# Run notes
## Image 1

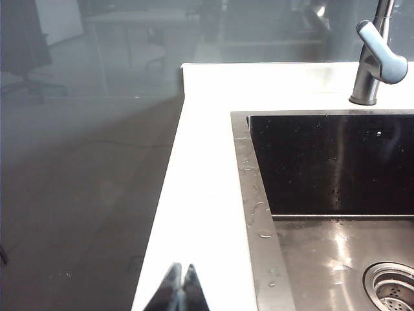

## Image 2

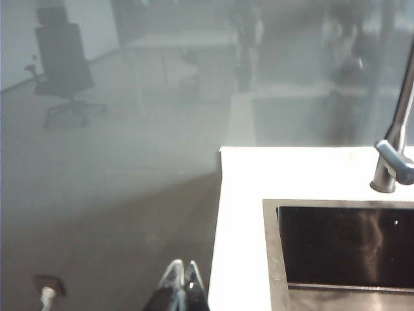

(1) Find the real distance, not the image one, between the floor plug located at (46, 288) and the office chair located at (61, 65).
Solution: roughly 77.5 cm
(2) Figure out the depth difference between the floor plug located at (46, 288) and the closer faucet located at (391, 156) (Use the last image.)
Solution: roughly 49.9 cm
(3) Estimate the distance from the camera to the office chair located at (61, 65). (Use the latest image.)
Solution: roughly 63.8 cm
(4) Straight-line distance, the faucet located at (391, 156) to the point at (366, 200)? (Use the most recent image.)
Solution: roughly 10.5 cm
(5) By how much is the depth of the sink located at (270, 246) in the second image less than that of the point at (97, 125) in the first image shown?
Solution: 17.6 cm
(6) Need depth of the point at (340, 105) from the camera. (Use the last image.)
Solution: roughly 61.4 cm
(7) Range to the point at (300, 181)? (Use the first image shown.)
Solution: roughly 53.5 cm
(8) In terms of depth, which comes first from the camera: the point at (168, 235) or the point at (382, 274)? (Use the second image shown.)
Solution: the point at (382, 274)
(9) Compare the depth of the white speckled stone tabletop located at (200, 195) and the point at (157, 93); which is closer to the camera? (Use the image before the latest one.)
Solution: the white speckled stone tabletop located at (200, 195)
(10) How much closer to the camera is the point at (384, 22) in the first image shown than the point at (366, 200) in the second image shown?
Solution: 9.9 cm
